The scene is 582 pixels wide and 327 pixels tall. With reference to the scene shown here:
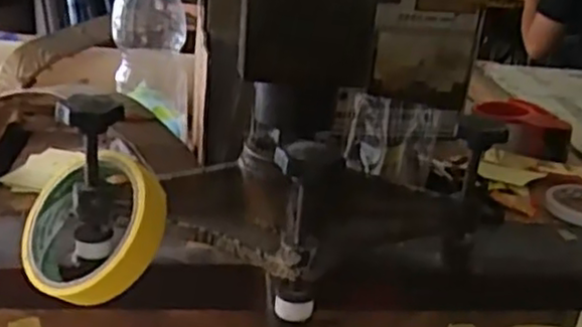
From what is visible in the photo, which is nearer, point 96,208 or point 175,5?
point 96,208

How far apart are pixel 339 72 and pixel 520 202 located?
0.440 meters

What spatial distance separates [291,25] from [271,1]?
0.67 inches

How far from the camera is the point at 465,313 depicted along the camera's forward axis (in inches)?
19.13

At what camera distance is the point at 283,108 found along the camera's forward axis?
40.5 cm

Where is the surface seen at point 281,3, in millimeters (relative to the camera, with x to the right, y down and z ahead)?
(-5, -85, 374)

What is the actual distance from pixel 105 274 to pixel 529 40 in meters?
2.040

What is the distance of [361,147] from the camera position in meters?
0.688

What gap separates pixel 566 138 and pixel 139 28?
52.5cm

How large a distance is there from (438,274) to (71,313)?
0.247 m

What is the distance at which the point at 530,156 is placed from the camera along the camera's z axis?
2.864ft

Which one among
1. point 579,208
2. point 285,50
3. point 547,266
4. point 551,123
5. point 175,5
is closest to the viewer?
point 285,50

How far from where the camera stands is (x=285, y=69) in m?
0.391

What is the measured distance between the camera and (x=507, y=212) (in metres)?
0.733

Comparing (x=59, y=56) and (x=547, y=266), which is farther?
(x=59, y=56)

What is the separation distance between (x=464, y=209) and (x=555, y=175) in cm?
41.0

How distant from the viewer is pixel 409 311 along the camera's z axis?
1.574 ft

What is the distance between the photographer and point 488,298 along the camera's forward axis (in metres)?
0.479

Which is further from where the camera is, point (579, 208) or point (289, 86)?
point (579, 208)

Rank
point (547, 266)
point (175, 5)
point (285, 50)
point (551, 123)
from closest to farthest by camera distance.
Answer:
point (285, 50) < point (547, 266) < point (175, 5) < point (551, 123)

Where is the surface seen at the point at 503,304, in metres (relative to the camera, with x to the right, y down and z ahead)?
(0.153, 0.101, 0.486)

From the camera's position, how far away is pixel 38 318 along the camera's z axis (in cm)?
45.6

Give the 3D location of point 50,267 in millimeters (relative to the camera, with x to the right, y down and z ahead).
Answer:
(-145, 63, 422)
